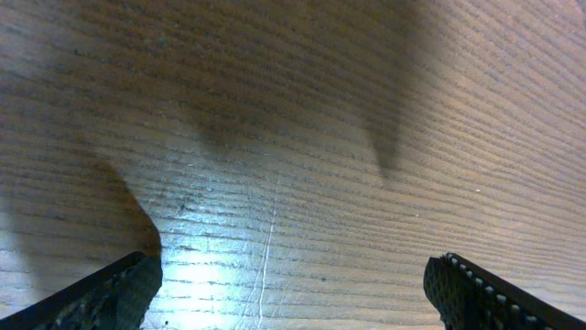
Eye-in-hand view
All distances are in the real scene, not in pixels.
1. I want to know how far point (561,63) is from point (180,105). Answer in a sentence.
The distance from point (561,63) to point (180,105) is 16.8 centimeters.
2. For the log: distance between point (484,232) and point (282,129)? Tell me briefly.
Straight-line distance, point (484,232) to point (282,129): 13.2 centimeters.
3. Compute the depth of point (180,105) in camera coordinates. Answer in a sentence.
From the look of it, point (180,105) is 8.7 centimeters from the camera.
